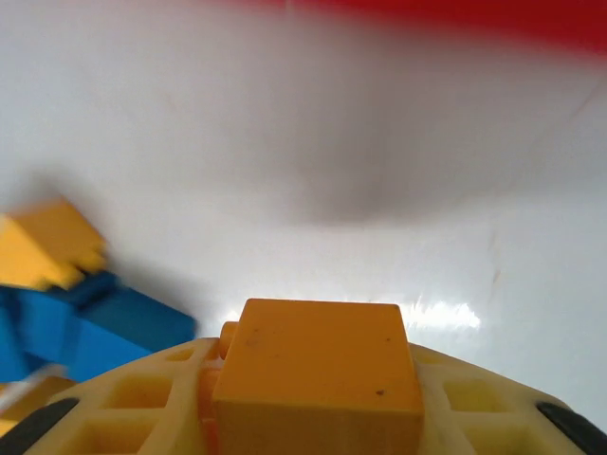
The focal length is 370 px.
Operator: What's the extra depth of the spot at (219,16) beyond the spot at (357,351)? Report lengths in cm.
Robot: 7.3
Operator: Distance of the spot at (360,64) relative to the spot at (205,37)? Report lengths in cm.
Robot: 6.1
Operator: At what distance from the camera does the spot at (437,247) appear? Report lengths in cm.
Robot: 14.8
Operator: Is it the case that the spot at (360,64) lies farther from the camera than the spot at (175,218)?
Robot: Nope
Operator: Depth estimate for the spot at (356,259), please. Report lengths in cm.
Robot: 15.5
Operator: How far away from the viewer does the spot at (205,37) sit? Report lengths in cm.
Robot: 14.4
